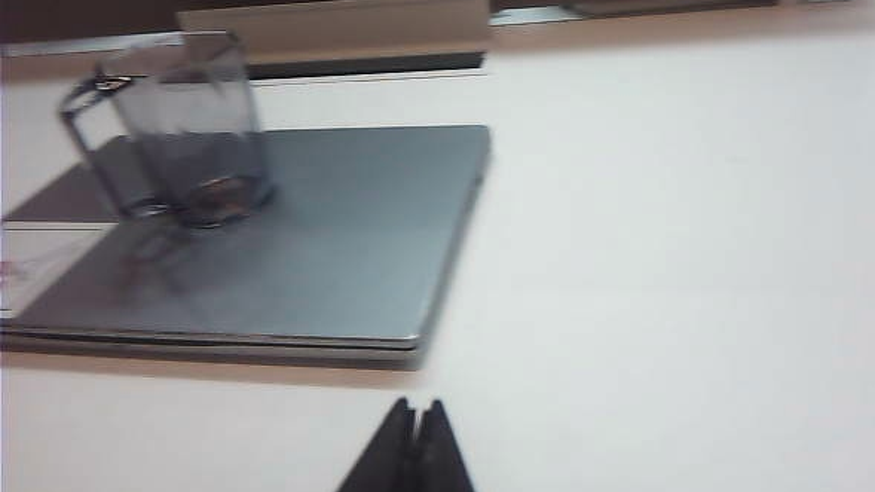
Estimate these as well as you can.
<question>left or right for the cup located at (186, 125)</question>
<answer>Left</answer>
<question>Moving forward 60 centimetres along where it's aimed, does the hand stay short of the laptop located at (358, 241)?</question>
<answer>No</answer>
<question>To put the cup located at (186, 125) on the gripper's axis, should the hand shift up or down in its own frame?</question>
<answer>Down</answer>
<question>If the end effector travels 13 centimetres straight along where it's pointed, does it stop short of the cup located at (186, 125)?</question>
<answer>Yes</answer>
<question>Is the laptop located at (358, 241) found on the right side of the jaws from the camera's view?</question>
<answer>No</answer>
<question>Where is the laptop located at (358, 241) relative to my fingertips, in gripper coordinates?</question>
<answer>6.8 centimetres to the left, then 15.9 centimetres down, then 24.4 centimetres forward</answer>
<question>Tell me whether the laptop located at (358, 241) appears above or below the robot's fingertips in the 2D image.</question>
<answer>Above</answer>
